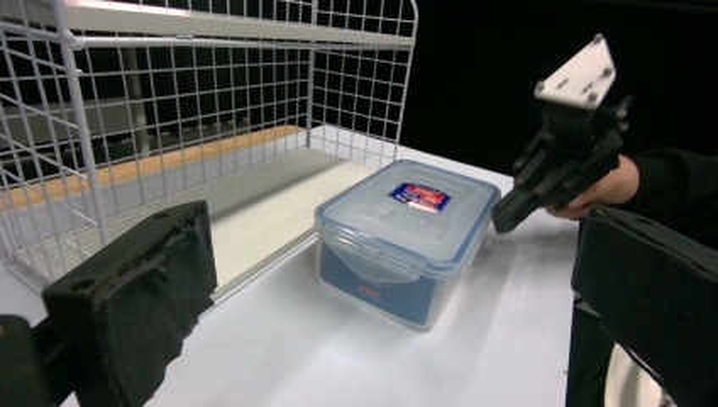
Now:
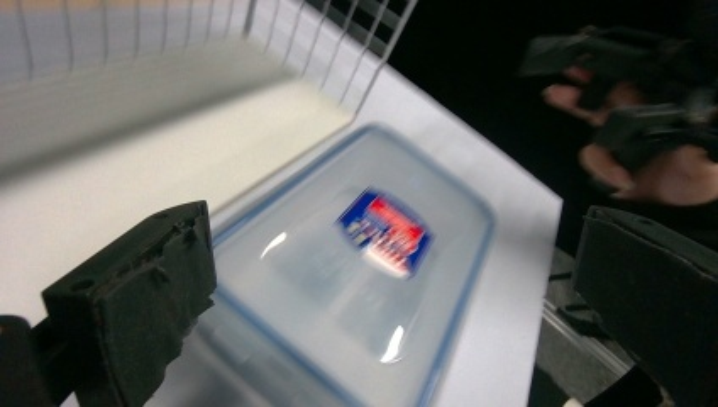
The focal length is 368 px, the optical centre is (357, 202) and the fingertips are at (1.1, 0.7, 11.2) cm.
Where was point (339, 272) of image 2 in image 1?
[395, 211]
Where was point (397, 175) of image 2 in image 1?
[420, 176]
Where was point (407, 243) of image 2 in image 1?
[433, 200]
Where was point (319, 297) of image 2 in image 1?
[386, 220]
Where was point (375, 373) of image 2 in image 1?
[427, 244]
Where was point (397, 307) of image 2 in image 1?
[434, 222]
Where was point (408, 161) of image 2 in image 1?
[427, 171]
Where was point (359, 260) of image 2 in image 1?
[406, 207]
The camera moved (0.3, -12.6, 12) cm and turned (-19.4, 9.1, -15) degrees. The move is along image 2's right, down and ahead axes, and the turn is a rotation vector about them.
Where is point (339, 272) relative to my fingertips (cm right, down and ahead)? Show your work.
Match in image 1: (395, 211)
Lens distortion: small
Without the rotation = (395, 211) rotated by (19.4, -9.1, 15) degrees = (350, 86)
Parallax in y = 86 - 272 = -186 px
Pixels from centre = 86 - 202 = -116 px
Depth = (focal length * move down - pixels from centre * move ahead) / parallax = (368 * (-12.6) - (-116) * 12) / (-186) = (-4636.8 - (-1392)) / (-186) = -3244.8 / (-186) = 17.4 cm
Right of the camera = (x - centre x) * depth / focal length = (339 - 357) * 17.4 / 368 = -0.9 cm
Down from the camera = (y - centre y) * depth / focal length = (272 - 202) * 17.4 / 368 = 3.3 cm
From the fingertips = (right, down, depth) - fingertips = (-0.9, 3.3, 17.4) - (1.1, 0.7, 11.2) = (-2.0, 2.6, 6.2) cm
Between the fingers? no
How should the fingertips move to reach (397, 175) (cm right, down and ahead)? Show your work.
Match in image 1: (420, 176)
Lens distortion: small
Without the rotation = (420, 176) rotated by (19.4, -9.1, 15) degrees = (386, 57)
Parallax in y = 57 - 175 = -118 px
Pixels from centre = 57 - 202 = -145 px
Depth = (focal length * move down - pixels from centre * move ahead) / parallax = (368 * (-12.6) - (-145) * 12) / (-118) = (-4636.8 - (-1740)) / (-118) = -2896.8 / (-118) = 24.5 cm
Right of the camera = (x - centre x) * depth / focal length = (397 - 357) * 24.5 / 368 = 2.7 cm
Down from the camera = (y - centre y) * depth / focal length = (175 - 202) * 24.5 / 368 = -1.8 cm
From the fingertips = (right, down, depth) - fingertips = (2.7, -1.8, 24.5) - (1.1, 0.7, 11.2) = (1.6, -2.5, 13.3) cm
Between the fingers? no
